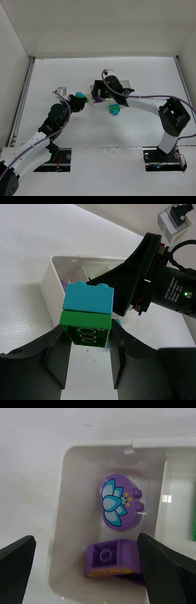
### Tell me the distance from the camera to the purple sloped brick @ [111, 559]. [centimetres] Round it. Answer in a sentence.
The purple sloped brick @ [111, 559] has a depth from the camera of 20 cm.

### Tell me the distance from the camera to point [88, 429]. [centimetres] Round it. Answer in a sentence.
Point [88, 429] has a depth from the camera of 27 cm.

### Tell me the distance from the camera to point [61, 541]. [centimetres] Round it. Answer in a sentence.
Point [61, 541] has a depth from the camera of 19 cm.

### Tell me the distance from the camera to point [111, 432]. [centimetres] Round it. Answer in a sentence.
Point [111, 432] has a depth from the camera of 26 cm.

### Tell me the distance from the camera to point [80, 457]. [centimetres] Round it. Answer in a sentence.
Point [80, 457] has a depth from the camera of 19 cm.

### Tell me the distance from the camera to point [180, 579]. [centimetres] Round it. Answer in a sentence.
Point [180, 579] has a depth from the camera of 8 cm.

### Can you tell how far point [66, 540] is from the camera (centimetres)? Round it. Answer in a sentence.
Looking through the camera, point [66, 540] is about 19 cm away.

### Depth reading at point [29, 478] (centimetres)? Round it. Answer in a sentence.
Point [29, 478] lies at roughly 31 cm from the camera.

